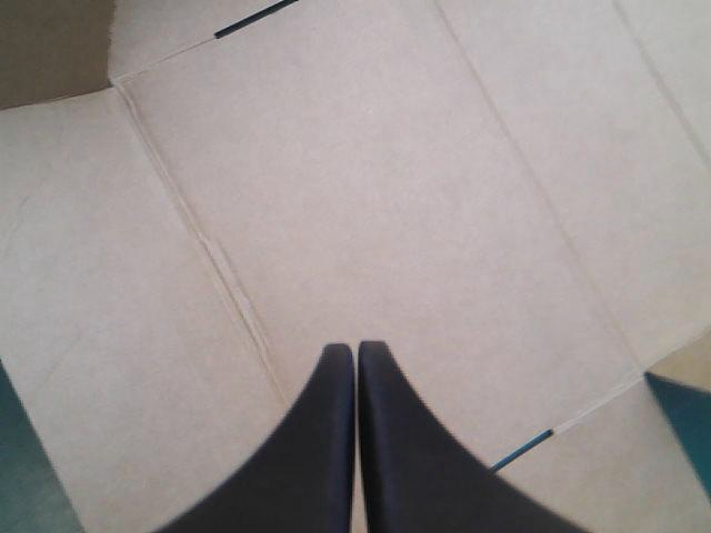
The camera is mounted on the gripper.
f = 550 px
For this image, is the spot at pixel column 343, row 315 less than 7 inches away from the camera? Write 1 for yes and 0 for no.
0
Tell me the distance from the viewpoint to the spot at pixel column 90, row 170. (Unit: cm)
Close to 28.9 centimetres.
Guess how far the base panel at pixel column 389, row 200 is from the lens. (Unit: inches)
About 11.8 inches from the camera.
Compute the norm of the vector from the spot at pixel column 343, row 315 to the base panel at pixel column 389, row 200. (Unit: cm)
Roughly 6.8 centimetres.
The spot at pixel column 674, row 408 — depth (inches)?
Depth: 11.7 inches.
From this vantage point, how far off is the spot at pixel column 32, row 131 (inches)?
I'd estimate 11.4 inches.
